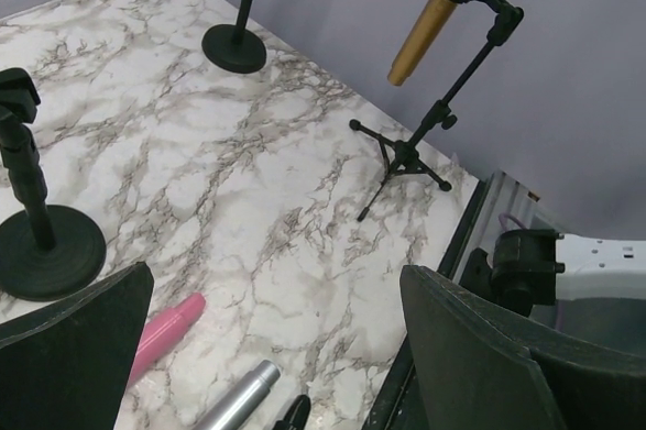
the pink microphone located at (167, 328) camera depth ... 0.425 metres
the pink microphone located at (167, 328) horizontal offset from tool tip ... left by 0.121 metres
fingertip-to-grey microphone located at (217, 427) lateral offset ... left by 0.066 metres
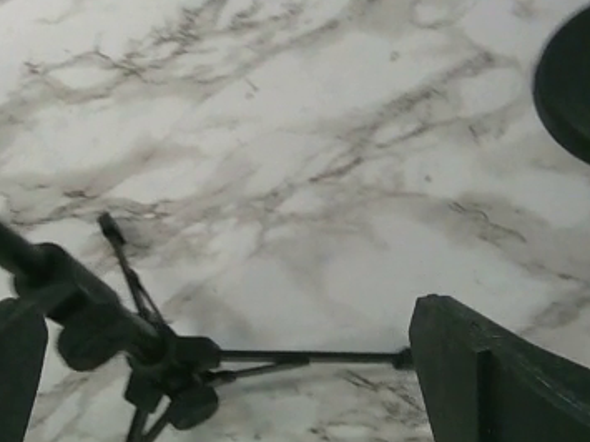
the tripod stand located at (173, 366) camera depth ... 0.262 metres
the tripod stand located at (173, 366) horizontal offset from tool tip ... left by 0.026 metres
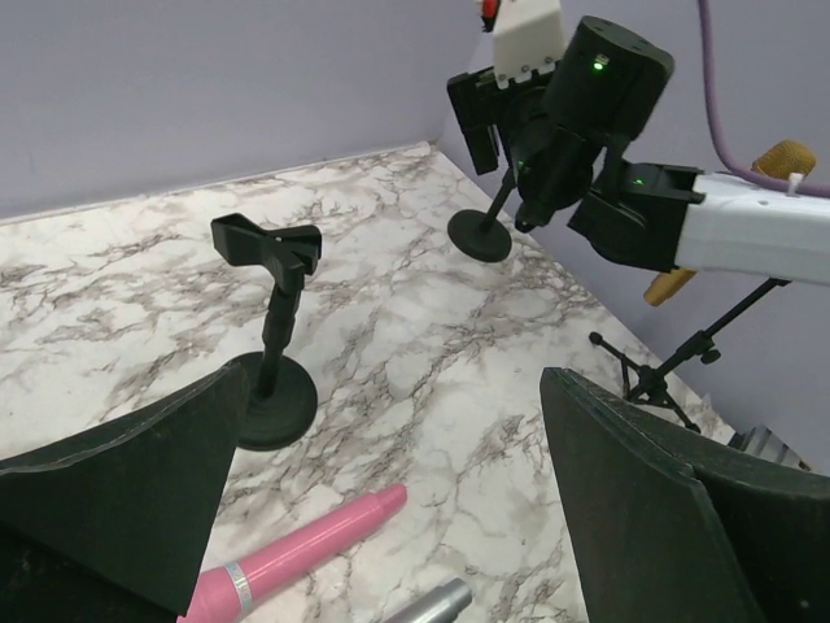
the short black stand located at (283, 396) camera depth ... 0.512 metres
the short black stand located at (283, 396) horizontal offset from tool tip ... left by 0.130 metres
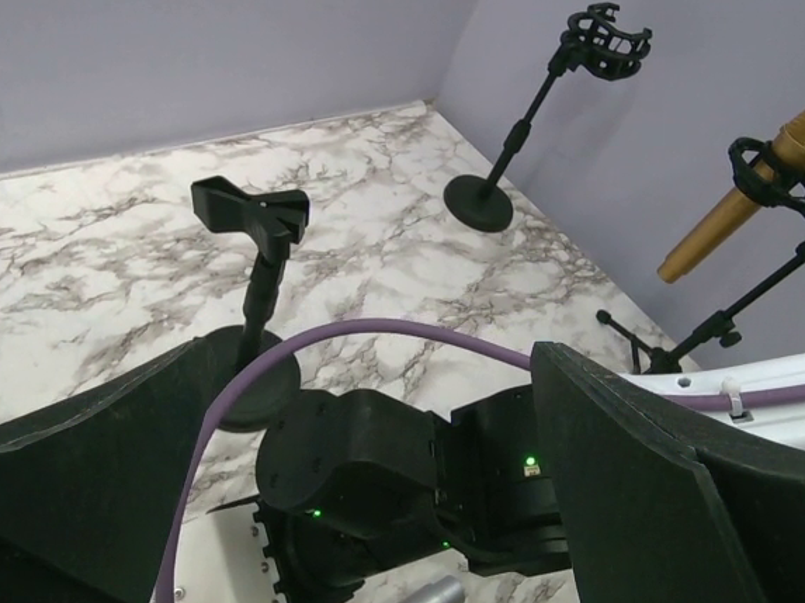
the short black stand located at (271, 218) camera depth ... 0.356 metres
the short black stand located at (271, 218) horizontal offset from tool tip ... left by 0.075 metres
